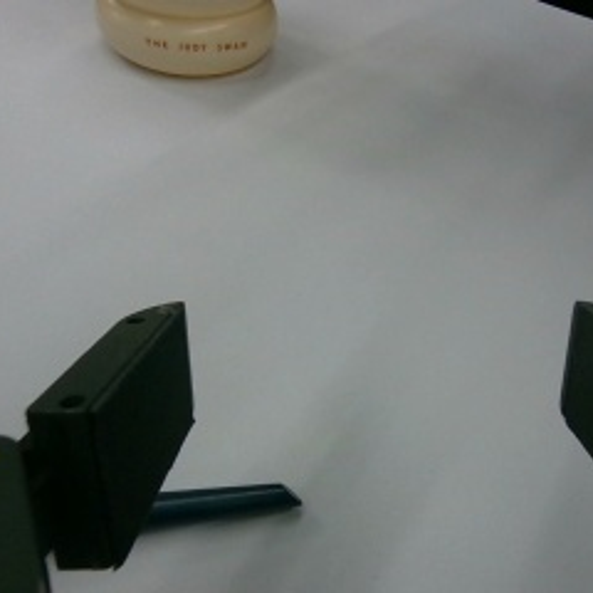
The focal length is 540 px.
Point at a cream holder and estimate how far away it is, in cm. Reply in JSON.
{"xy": [186, 35], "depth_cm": 27.6}
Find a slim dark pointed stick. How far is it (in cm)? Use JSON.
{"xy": [226, 502], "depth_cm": 14.7}
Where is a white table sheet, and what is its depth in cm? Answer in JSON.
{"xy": [369, 248], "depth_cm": 23.2}
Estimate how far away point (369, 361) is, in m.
0.19
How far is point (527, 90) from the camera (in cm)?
35.1
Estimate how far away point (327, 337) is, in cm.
19.7
